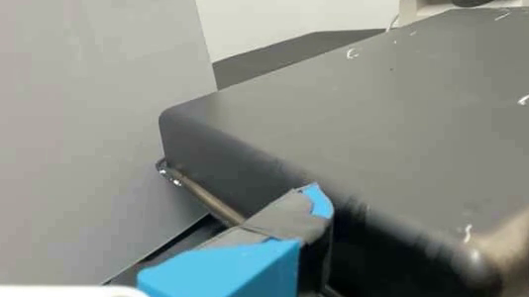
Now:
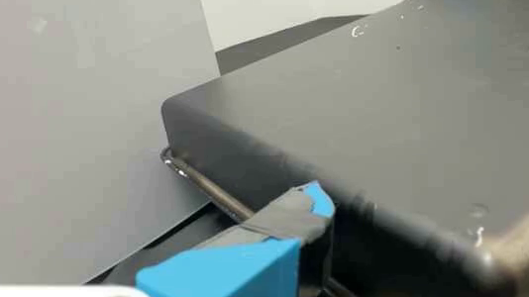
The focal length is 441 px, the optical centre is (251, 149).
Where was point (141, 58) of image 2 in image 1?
[139, 71]
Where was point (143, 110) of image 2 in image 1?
[140, 121]
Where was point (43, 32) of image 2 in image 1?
[44, 44]
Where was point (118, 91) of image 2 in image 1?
[116, 103]
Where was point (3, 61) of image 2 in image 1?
[5, 72]
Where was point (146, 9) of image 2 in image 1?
[145, 23]
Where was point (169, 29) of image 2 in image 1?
[168, 43]
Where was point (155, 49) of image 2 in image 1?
[153, 62]
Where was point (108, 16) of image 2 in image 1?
[108, 29]
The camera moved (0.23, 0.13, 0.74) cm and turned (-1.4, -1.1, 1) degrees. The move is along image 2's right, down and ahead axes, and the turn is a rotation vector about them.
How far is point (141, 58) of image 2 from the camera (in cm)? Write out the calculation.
Match in image 1: (139, 71)
Lens distortion: small
Without the rotation = (139, 71) rotated by (1.4, 1.1, -1) degrees = (146, 62)
Disparity in x = 146 - 141 = 5 px, too small to triangulate
Estimated depth: about 33.0 cm
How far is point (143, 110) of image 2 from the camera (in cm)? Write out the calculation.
Match in image 1: (140, 121)
Lens distortion: small
Without the rotation = (140, 121) rotated by (1.4, 1.1, -1) degrees = (148, 112)
Disparity in x = 148 - 143 = 5 px, too small to triangulate
Estimated depth: about 33.6 cm
